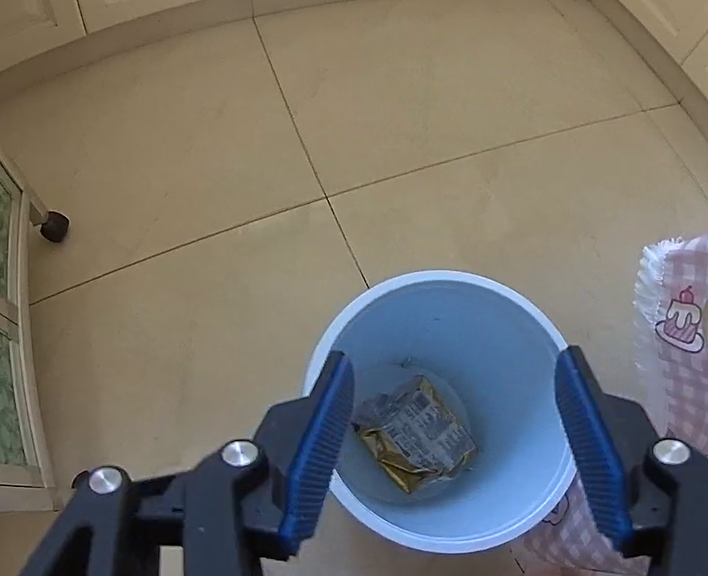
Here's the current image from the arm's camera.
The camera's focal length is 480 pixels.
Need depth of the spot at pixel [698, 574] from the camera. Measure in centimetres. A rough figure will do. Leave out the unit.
4
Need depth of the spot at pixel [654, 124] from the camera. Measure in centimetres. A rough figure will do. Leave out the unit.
90
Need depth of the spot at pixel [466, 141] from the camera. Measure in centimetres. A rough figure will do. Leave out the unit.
81
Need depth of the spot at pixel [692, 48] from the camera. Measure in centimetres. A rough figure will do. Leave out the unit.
83
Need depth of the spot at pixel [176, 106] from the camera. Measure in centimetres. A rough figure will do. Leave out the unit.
78
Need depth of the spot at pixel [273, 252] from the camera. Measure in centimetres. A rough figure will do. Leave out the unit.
70
